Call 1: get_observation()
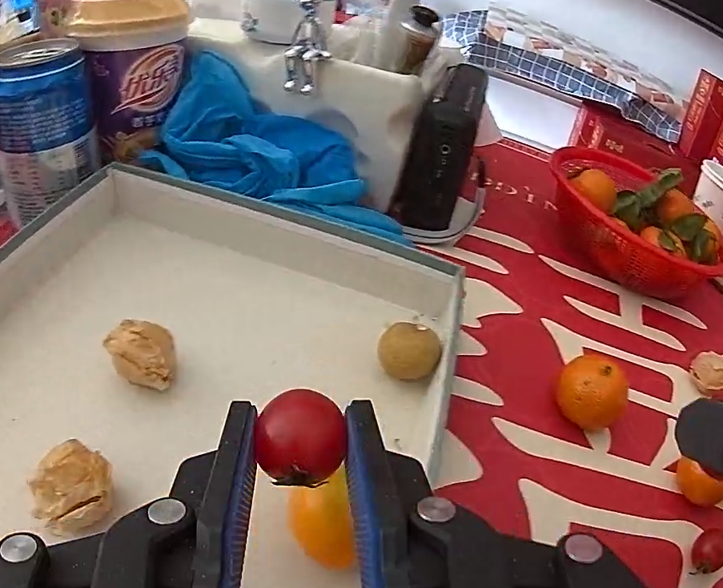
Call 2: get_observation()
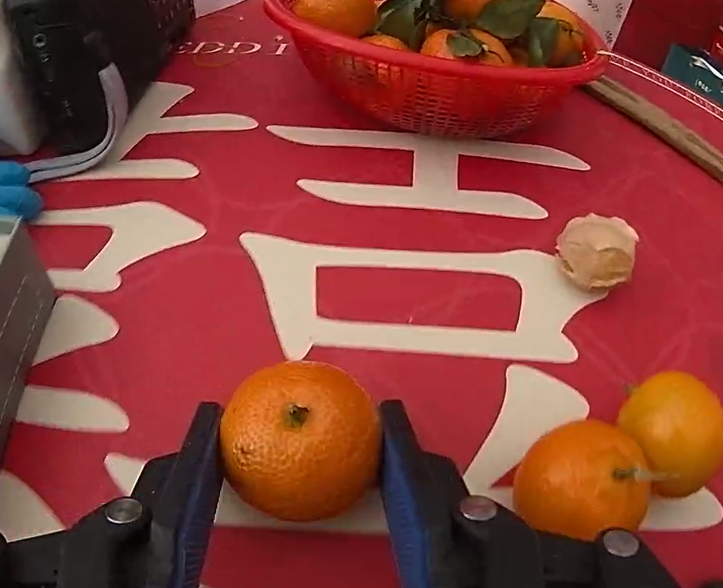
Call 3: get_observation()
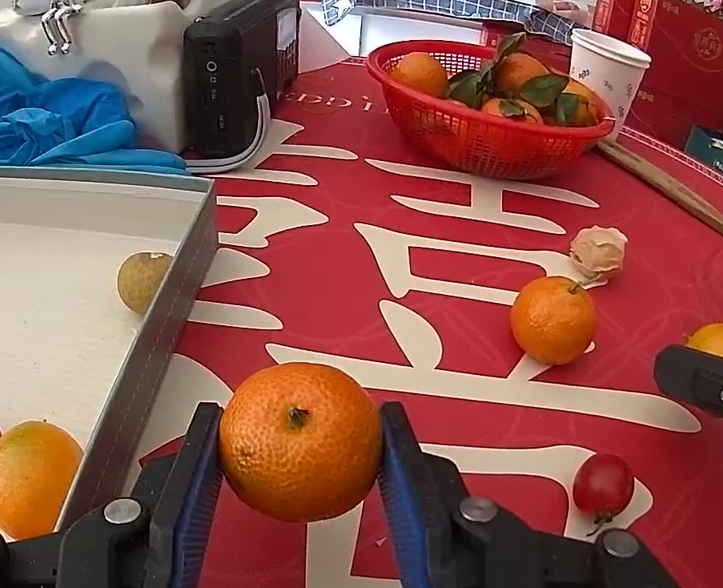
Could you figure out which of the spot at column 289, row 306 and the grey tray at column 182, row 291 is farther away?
spot at column 289, row 306
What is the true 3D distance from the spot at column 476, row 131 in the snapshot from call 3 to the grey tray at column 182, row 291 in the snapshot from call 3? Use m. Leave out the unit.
0.178
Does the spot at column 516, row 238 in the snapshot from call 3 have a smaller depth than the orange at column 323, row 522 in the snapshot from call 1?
No.
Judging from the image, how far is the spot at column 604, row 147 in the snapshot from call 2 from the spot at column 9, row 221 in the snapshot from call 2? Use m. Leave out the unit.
0.264
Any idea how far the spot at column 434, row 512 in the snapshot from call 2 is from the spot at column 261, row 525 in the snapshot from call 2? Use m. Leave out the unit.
0.051
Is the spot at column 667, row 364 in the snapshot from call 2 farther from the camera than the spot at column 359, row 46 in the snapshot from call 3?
No.
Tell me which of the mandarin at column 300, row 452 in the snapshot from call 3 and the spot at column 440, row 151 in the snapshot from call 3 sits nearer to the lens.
mandarin at column 300, row 452 in the snapshot from call 3
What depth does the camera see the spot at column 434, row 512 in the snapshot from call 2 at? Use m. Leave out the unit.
0.080
